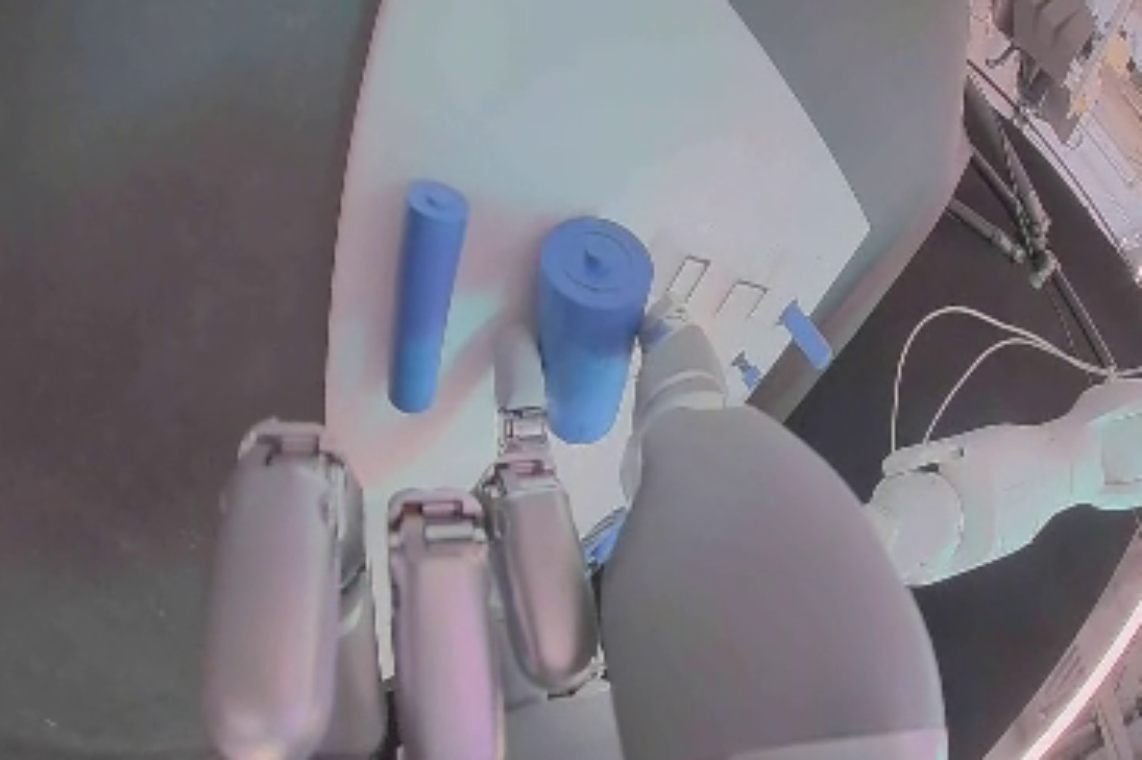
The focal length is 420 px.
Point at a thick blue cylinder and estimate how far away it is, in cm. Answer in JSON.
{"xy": [433, 211], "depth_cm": 7.6}
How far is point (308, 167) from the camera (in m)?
0.07
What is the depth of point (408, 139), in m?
0.07
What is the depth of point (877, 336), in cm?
66.0
